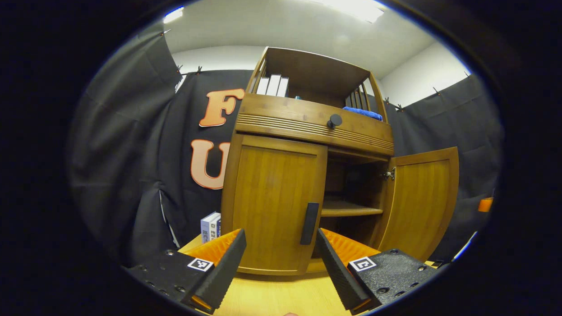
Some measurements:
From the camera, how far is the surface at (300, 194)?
~14.7 in
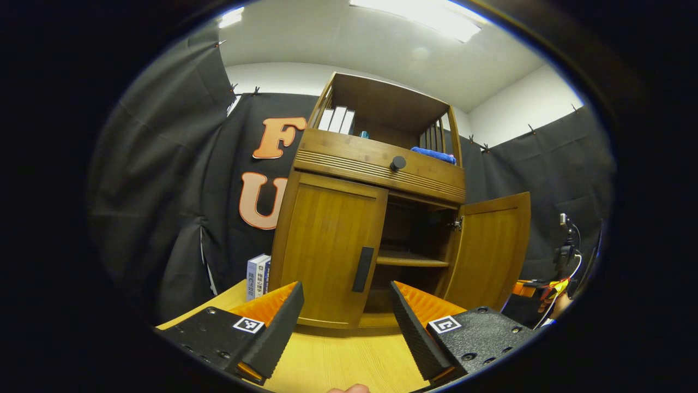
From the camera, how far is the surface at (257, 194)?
~32.9 in
